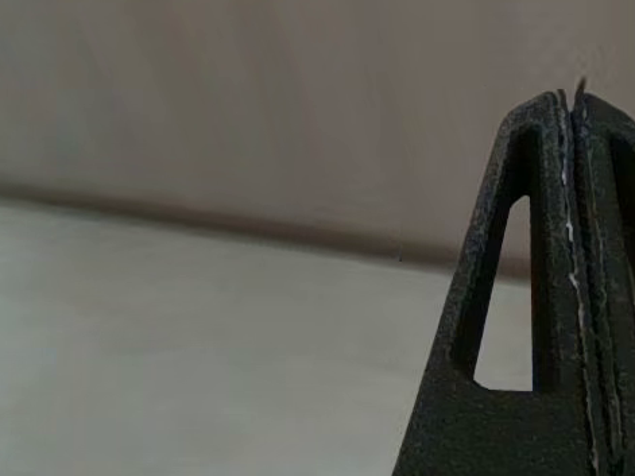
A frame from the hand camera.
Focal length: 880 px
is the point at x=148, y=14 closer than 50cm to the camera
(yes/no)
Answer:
no
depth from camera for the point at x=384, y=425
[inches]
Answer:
~37.9in
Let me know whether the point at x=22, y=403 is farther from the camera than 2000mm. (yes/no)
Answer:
no
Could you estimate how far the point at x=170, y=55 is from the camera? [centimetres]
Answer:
~91.1cm
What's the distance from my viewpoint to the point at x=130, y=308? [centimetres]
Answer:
~109.6cm
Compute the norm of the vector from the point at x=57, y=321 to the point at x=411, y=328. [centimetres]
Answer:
~42.4cm
